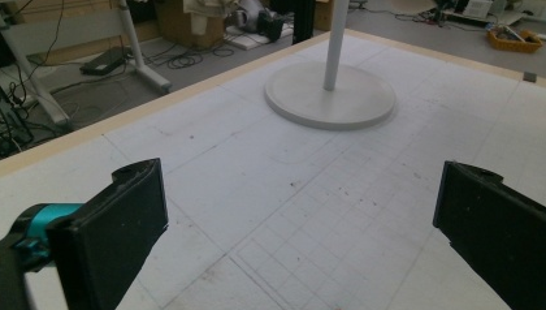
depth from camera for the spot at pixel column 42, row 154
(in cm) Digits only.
35.2
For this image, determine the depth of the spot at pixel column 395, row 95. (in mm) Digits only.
446
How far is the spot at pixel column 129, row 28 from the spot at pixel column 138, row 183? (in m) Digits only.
2.066
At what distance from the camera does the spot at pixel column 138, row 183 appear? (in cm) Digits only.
7.3
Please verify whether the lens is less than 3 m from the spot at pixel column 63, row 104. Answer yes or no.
Yes
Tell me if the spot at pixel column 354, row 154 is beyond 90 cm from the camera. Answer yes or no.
No
